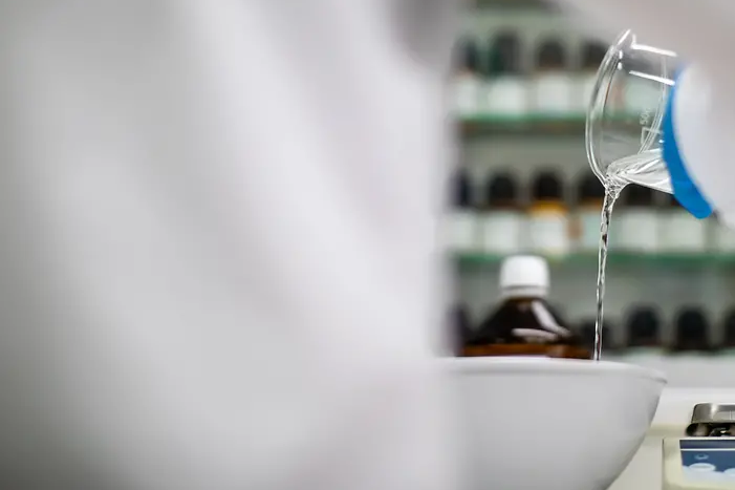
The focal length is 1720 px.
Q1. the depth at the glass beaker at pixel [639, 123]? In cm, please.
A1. 88.4 cm.

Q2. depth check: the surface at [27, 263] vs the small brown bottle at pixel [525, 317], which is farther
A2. The small brown bottle at pixel [525, 317].

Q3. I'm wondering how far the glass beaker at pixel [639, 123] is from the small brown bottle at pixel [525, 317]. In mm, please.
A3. Looks like 177 mm.

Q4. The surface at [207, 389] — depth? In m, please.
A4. The surface at [207, 389] sits about 0.566 m away.

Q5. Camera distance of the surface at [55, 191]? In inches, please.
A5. It's roughly 22.3 in from the lens.

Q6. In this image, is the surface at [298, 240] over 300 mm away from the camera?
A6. Yes.

